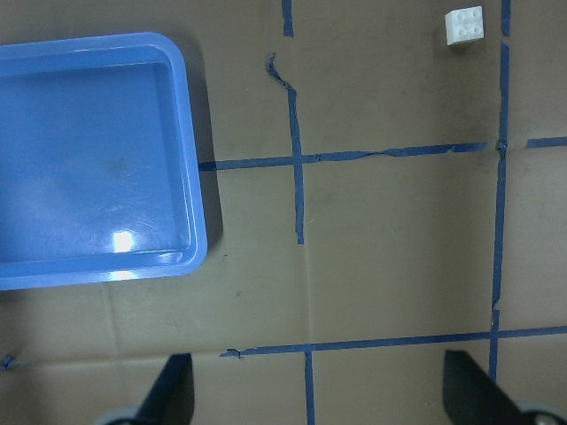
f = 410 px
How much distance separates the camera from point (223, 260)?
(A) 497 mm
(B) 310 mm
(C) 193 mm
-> A
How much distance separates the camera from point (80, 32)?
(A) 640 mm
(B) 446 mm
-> B
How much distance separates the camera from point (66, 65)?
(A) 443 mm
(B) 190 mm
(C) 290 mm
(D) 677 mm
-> A
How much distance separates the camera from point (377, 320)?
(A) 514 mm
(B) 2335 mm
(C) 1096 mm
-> A
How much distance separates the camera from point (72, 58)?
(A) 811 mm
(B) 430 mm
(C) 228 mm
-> B
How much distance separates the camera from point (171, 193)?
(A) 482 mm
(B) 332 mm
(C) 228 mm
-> A
